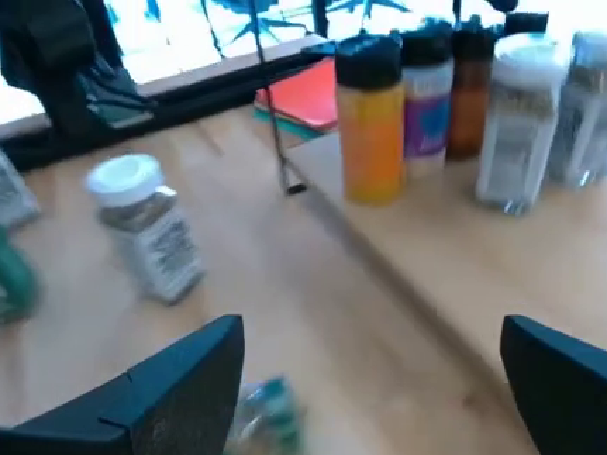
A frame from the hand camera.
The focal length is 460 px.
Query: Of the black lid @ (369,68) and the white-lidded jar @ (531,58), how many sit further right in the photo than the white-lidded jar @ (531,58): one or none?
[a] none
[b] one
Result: a
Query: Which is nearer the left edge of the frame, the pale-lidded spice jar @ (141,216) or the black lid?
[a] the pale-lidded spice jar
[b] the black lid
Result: a
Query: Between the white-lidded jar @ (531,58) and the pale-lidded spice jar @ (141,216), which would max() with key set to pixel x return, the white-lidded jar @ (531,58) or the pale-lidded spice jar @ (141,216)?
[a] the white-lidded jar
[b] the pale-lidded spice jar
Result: a
